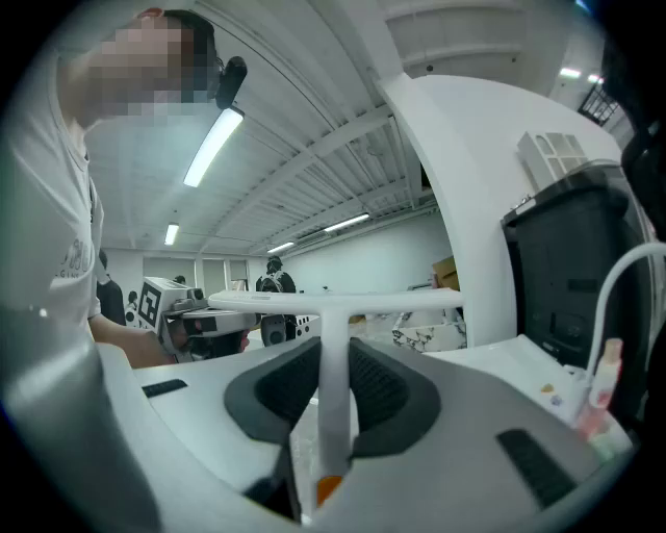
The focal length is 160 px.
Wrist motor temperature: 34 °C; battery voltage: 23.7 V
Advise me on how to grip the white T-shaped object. Grip it firmly by its handle.
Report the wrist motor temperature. The wrist motor temperature is 34 °C.
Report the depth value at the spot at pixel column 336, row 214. The camera is 11.3 ft from the spot at pixel column 336, row 214.
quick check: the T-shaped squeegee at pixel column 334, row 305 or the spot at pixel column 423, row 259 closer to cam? The T-shaped squeegee at pixel column 334, row 305 is closer.
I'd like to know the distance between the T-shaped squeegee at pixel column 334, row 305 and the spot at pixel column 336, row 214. I'd say 11.6 ft.
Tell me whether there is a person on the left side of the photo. Yes, there is.
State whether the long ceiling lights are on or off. The ceiling lights are on.
